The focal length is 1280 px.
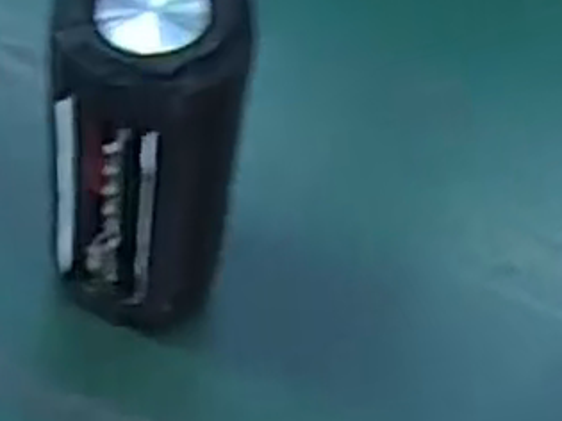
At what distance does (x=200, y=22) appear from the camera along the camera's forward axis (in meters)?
0.387

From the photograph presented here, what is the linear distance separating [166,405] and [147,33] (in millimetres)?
146

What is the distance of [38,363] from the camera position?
0.455 meters

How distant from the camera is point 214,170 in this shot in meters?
0.434

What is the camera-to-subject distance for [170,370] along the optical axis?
18.57 inches

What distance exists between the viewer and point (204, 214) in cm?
45.0

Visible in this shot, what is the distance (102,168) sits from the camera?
0.407m

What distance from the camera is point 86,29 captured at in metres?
0.380

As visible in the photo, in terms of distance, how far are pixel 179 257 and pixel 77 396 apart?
62 mm

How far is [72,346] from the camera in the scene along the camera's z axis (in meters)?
0.464

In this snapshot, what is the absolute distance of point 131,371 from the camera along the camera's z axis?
46.6 centimetres

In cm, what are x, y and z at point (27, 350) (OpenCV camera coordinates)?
(-9.2, 5.1, 45.7)

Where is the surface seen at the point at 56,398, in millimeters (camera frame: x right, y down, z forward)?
(-80, 67, 446)

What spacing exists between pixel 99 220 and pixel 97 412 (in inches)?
2.79

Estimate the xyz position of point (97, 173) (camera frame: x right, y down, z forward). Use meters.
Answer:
(-0.059, -0.012, 0.410)
